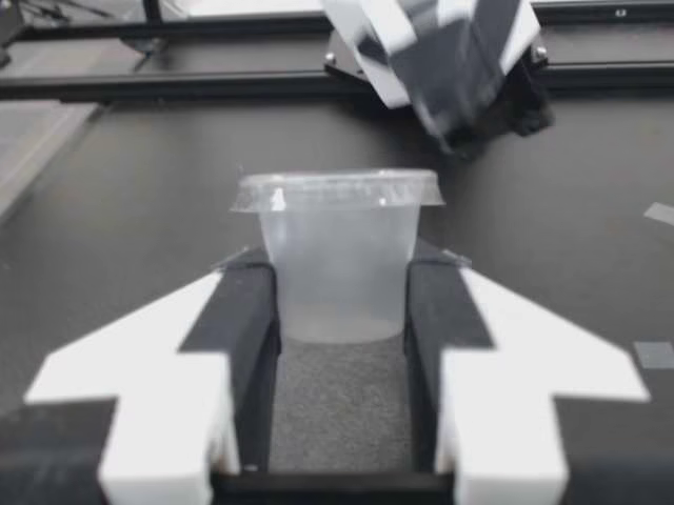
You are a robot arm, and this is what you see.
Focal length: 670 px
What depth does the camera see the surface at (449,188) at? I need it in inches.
about 19.4 in
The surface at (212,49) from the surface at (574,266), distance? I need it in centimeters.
about 52.7 cm
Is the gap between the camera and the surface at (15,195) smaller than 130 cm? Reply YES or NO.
YES
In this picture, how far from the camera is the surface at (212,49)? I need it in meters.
about 0.775 m
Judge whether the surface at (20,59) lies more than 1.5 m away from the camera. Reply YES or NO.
NO
